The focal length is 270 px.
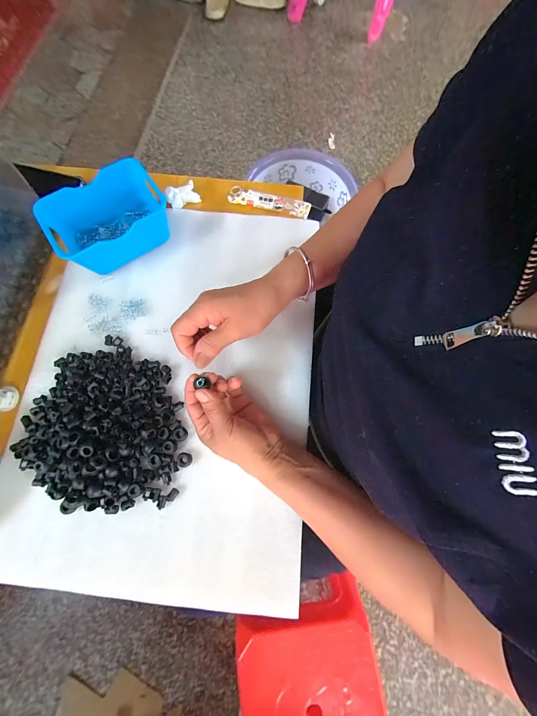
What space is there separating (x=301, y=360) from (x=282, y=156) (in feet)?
2.036

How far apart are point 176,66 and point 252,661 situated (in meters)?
1.987

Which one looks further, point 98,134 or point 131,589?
point 98,134

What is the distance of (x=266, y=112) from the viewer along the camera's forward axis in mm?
1186

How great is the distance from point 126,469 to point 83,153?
4.438 ft

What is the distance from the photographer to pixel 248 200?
1.440 feet

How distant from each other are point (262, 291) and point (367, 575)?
0.296 metres

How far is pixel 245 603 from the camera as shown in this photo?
283 millimetres

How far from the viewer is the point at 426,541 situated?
5.90 inches

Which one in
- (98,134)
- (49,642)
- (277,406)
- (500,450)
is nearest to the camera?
(500,450)

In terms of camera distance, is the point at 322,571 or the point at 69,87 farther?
the point at 69,87

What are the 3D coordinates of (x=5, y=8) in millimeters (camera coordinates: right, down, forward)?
(-1158, -1537, 1193)

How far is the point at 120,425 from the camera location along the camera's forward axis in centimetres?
32.5

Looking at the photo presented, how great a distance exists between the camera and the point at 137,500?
1.044ft

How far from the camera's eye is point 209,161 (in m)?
1.074

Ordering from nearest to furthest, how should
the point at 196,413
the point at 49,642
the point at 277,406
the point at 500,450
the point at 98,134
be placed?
the point at 500,450, the point at 196,413, the point at 277,406, the point at 49,642, the point at 98,134

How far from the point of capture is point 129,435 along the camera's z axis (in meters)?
0.321

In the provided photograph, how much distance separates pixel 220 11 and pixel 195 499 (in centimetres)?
195.4

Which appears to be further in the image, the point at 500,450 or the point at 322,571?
the point at 322,571

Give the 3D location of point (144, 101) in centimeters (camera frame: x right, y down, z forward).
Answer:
(-52.1, -107.4, 113.6)

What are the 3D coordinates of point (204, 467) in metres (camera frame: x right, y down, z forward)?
(-0.079, 0.135, 0.334)

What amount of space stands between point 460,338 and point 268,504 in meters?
0.274

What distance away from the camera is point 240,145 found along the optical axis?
1.116 meters
